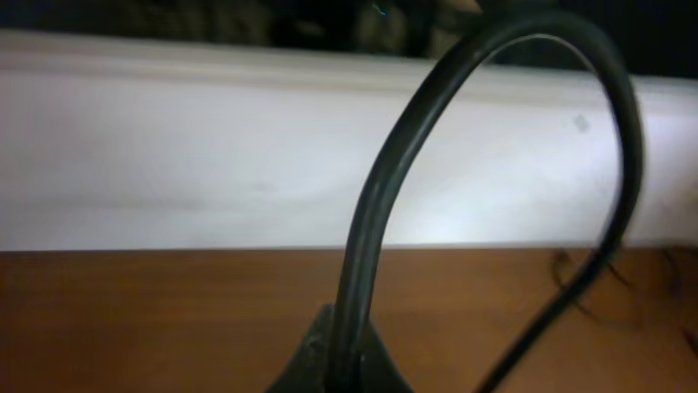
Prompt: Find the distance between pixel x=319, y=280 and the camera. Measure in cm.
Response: Approx. 69.1cm

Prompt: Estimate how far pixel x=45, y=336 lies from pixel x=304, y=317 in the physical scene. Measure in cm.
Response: Approx. 40.4cm

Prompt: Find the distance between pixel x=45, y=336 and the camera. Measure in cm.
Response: Approx. 54.7cm

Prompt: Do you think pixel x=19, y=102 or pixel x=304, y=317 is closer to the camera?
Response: Pixel x=19, y=102

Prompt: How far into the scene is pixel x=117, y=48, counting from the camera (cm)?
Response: Approx. 45.0cm

